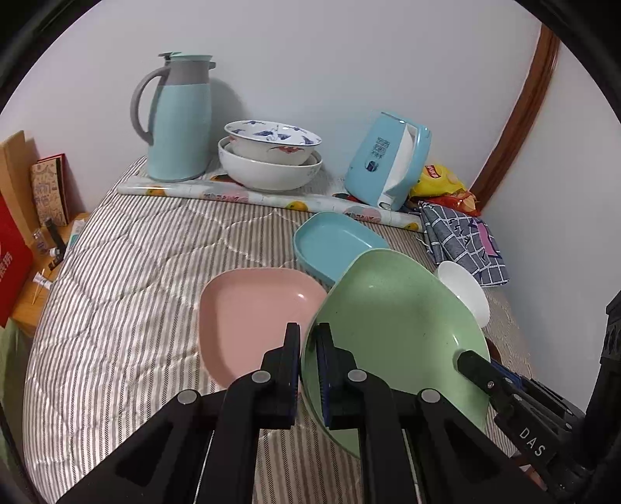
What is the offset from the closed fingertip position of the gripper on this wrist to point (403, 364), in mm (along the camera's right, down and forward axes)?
(71, 35, 25)

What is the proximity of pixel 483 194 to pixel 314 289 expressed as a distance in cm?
72.9

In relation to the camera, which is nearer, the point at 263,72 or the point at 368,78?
the point at 263,72

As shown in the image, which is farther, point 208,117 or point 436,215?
point 436,215

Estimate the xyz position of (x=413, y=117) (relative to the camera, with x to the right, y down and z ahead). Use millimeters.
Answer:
(265, -378, 462)

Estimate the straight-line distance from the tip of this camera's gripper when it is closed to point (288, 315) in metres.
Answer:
0.134

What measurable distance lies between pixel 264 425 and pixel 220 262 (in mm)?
253

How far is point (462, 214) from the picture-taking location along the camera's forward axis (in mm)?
457

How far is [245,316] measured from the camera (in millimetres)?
249

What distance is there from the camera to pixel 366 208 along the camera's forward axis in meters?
0.424

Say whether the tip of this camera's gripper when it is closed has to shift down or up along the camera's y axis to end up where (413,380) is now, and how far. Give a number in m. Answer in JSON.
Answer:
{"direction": "down", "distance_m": 0.048}

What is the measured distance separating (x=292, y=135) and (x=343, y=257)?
291mm

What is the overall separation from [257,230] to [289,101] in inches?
12.17

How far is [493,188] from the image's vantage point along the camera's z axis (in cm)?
57.6

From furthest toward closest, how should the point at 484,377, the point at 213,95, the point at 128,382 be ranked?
the point at 213,95 > the point at 128,382 > the point at 484,377

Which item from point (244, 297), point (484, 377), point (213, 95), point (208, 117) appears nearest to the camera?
point (484, 377)

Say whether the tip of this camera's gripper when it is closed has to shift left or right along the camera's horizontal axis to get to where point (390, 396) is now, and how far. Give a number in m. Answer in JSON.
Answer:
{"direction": "right", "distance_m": 0.028}

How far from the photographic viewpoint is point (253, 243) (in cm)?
32.8

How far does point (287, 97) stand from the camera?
409 mm

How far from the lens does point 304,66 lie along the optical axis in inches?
14.09

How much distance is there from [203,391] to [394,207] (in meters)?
0.470

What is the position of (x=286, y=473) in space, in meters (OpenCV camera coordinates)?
(-0.018, 0.186, 0.158)

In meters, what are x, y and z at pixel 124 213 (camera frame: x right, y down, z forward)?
(-0.294, -0.091, 0.295)

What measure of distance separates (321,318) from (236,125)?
426 millimetres

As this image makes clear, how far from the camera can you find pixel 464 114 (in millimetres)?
444

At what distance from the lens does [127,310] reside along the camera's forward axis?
21.1 cm

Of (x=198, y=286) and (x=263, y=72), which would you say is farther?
(x=263, y=72)
